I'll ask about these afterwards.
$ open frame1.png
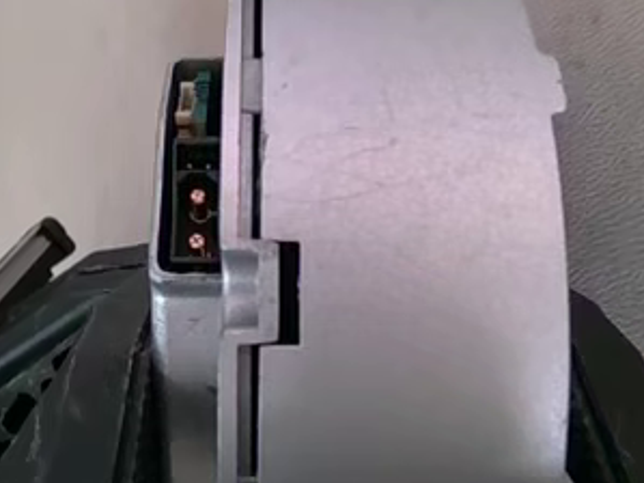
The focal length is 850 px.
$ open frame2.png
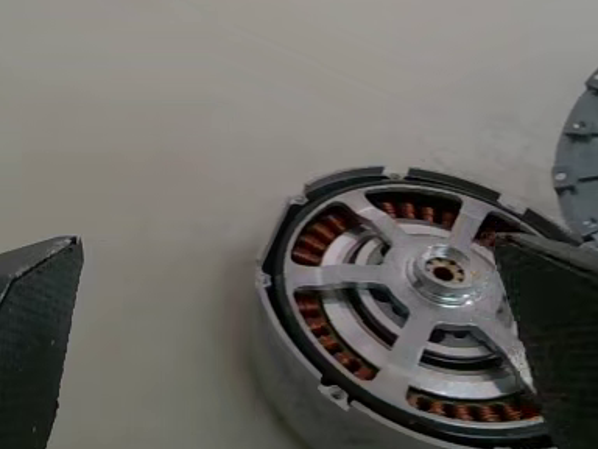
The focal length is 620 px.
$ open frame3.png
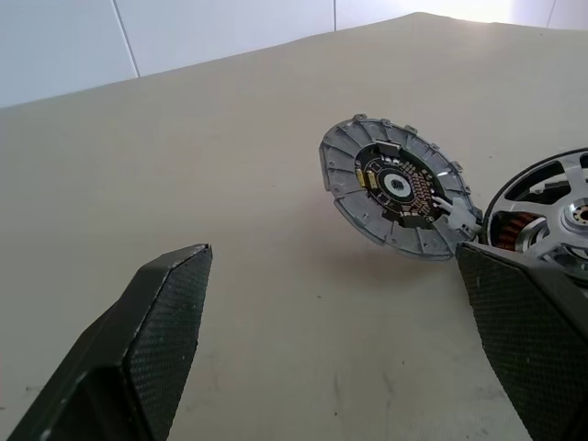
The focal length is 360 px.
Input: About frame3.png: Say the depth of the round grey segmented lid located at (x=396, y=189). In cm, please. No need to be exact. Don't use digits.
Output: nineteen centimetres
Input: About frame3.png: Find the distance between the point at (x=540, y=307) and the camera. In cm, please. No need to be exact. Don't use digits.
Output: seven centimetres
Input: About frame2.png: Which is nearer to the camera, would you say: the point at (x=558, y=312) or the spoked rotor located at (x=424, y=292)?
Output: the point at (x=558, y=312)
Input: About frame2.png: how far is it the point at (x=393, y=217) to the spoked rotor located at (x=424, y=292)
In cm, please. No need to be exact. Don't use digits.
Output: three centimetres
